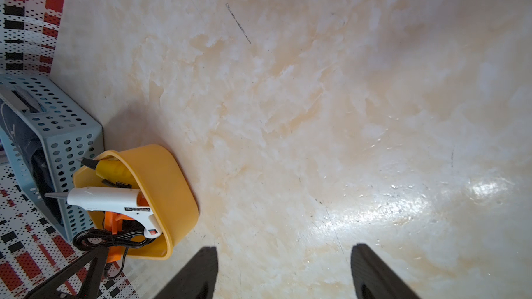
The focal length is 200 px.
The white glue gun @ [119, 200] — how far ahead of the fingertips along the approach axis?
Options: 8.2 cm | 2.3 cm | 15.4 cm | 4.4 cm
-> 15.4 cm
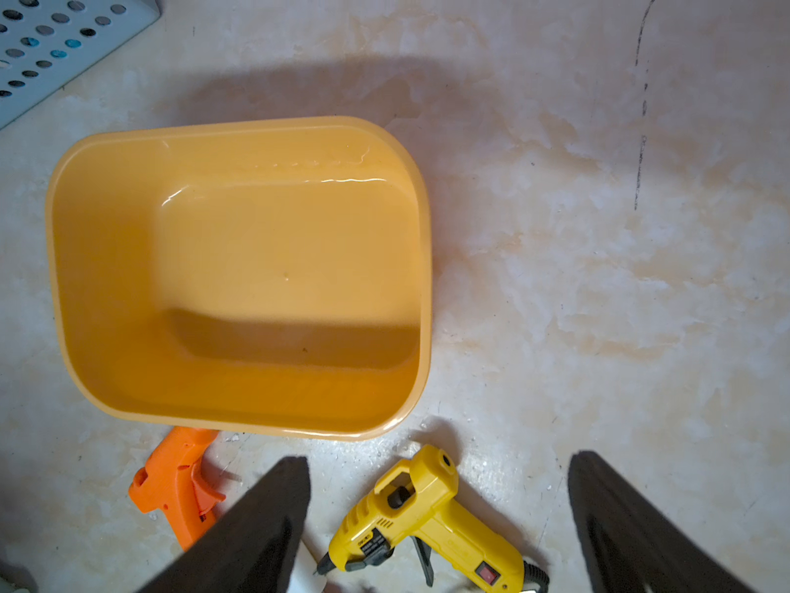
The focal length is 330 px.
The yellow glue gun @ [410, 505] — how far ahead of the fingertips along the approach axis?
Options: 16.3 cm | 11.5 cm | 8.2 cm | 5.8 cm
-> 8.2 cm
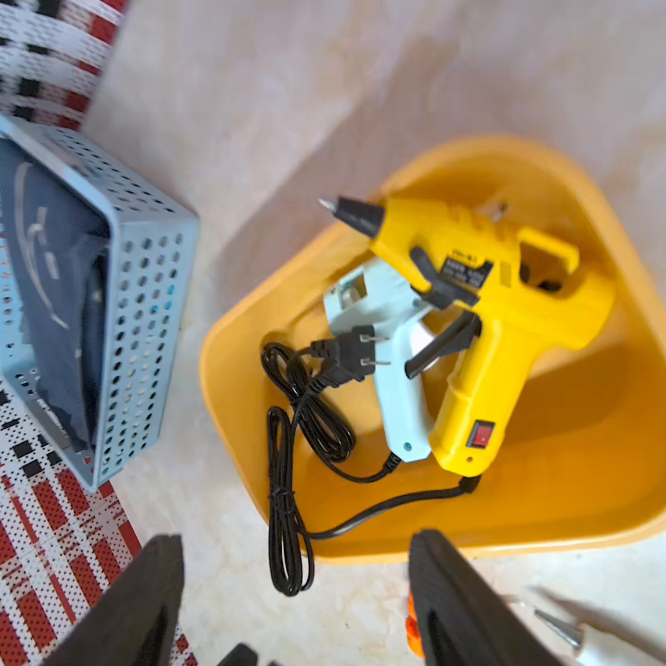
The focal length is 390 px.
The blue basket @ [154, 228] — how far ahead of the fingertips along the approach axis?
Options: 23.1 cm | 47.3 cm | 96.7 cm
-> 23.1 cm
